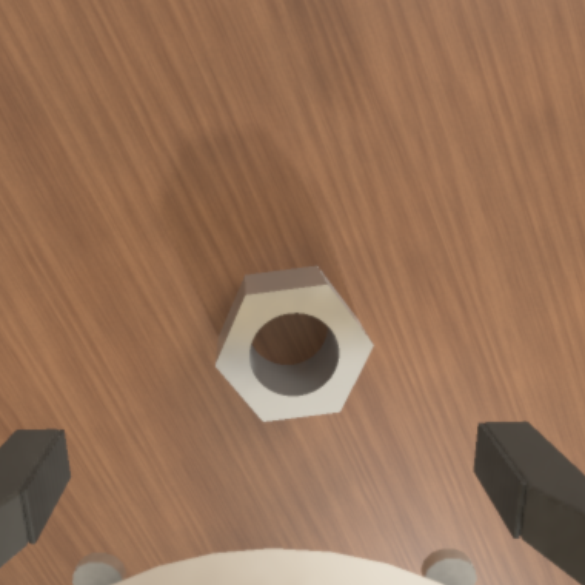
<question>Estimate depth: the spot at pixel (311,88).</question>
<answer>12.1 centimeters</answer>
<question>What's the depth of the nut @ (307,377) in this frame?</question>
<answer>13.3 centimeters</answer>
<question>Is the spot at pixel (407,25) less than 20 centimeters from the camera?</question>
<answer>yes</answer>
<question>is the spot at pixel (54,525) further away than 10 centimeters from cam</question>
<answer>yes</answer>
